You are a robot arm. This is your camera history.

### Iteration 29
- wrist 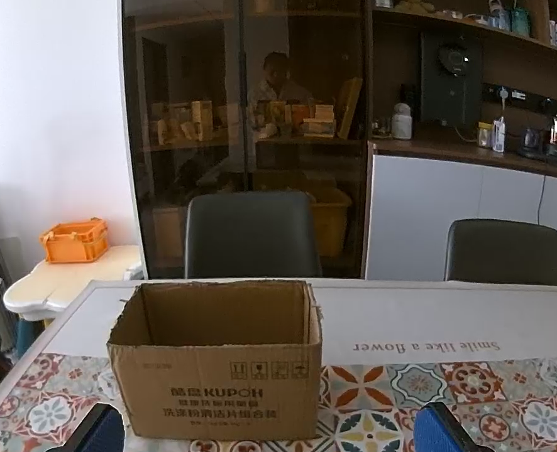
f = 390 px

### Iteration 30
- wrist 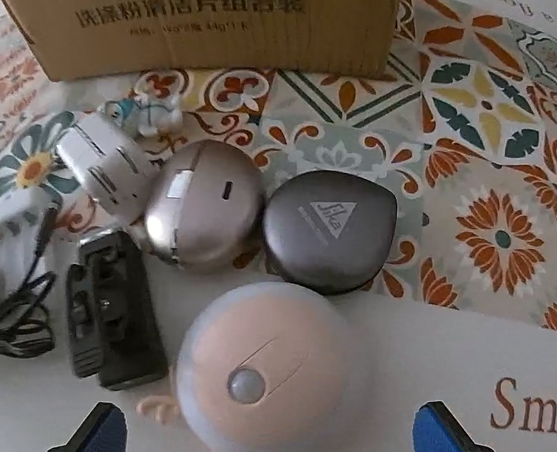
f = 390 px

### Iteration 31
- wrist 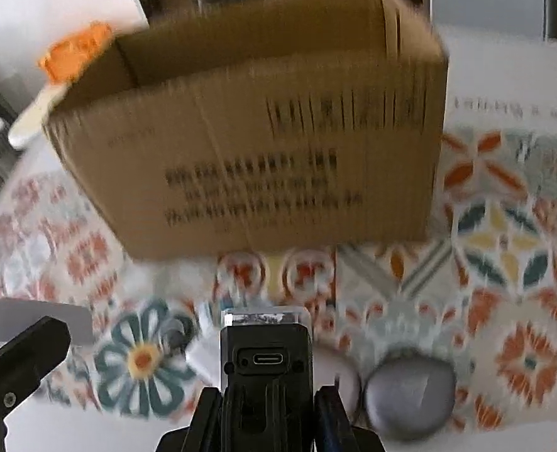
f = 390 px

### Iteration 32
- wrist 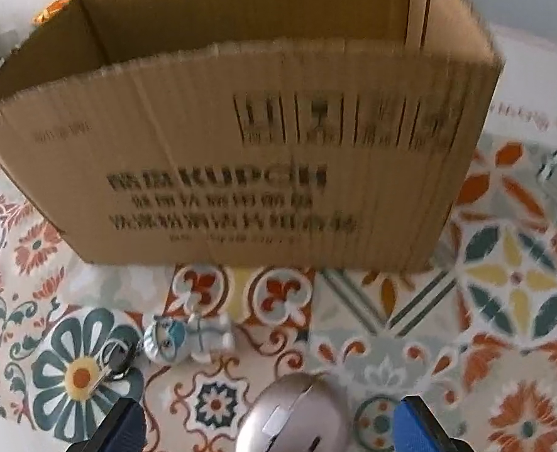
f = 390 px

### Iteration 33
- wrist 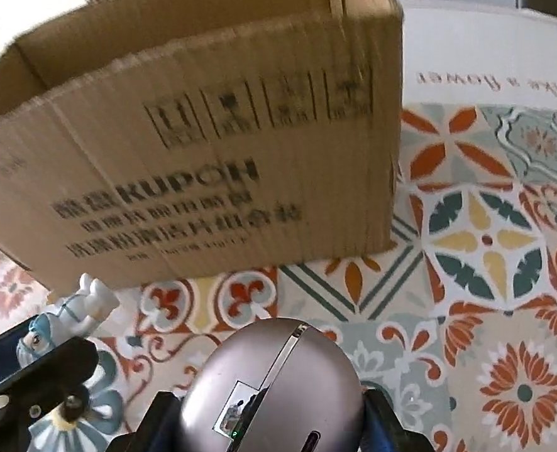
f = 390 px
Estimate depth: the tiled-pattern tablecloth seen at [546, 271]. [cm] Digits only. 20.4
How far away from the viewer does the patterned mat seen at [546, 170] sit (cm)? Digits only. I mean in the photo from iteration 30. 19.7
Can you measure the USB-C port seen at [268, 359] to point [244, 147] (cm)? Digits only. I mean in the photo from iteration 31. 13.6
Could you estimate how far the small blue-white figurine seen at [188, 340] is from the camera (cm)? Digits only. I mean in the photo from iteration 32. 19.7
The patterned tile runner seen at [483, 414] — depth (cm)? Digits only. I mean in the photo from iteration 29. 44.1
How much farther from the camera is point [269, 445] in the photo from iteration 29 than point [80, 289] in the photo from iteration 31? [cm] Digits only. 10.3
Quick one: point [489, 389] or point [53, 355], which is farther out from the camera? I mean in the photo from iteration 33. point [489, 389]
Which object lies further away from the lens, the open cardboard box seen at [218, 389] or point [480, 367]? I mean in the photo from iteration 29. point [480, 367]
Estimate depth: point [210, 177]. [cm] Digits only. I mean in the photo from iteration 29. 145.5
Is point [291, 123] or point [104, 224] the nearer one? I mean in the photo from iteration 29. point [291, 123]
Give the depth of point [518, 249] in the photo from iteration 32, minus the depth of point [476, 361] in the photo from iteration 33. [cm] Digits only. 5.5
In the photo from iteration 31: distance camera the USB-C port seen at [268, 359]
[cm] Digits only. 10.3
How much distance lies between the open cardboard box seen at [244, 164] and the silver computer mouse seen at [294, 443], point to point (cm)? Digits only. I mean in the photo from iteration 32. 12.6
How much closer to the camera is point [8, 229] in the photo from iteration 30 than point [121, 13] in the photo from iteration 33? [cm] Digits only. 4.8
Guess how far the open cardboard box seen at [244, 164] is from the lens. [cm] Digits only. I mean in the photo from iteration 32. 16.5
